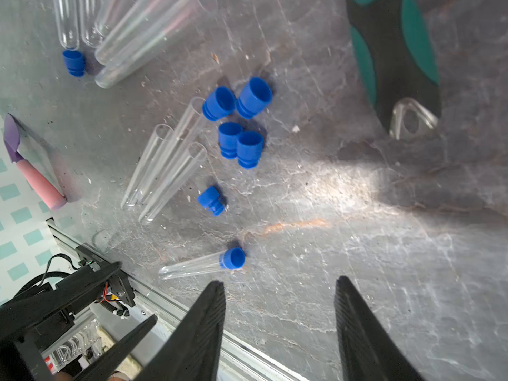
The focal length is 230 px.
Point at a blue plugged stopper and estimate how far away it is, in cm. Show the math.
Location: (209, 202)
Edges: (203, 192), (221, 212)
Size in pixels = √((221 − 203)² + (212 − 192)²) = 27 px
True size ≈ 2.0 cm
Distance from the camera = focal length × true size ÷ size in pixels = 230 × 2.0 ÷ 27 = 17.0 cm
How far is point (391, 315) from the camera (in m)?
0.141
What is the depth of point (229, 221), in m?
0.193
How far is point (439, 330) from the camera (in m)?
0.128
